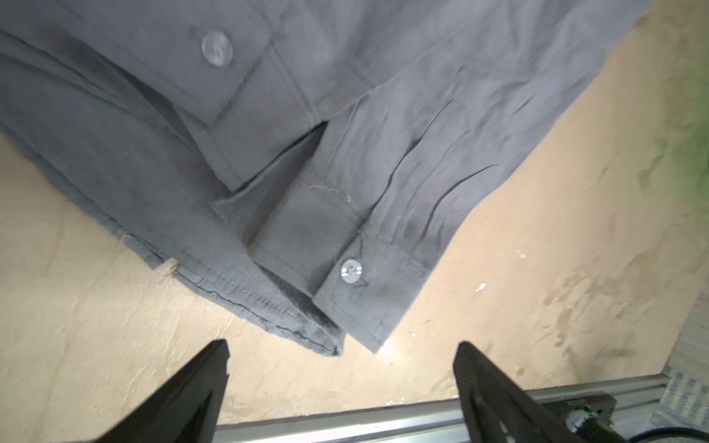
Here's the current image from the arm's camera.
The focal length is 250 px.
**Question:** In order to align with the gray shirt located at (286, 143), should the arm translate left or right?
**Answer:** left

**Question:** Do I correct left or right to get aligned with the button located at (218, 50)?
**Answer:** left

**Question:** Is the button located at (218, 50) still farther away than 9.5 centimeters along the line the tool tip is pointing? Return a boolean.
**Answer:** False

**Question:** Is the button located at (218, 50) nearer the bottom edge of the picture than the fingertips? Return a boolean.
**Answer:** False

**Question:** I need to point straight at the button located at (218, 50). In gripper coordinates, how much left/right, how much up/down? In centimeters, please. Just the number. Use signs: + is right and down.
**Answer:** (-5, -10)

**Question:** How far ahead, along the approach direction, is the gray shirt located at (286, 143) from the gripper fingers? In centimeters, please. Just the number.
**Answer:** 6

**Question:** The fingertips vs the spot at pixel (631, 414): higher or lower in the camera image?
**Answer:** Higher

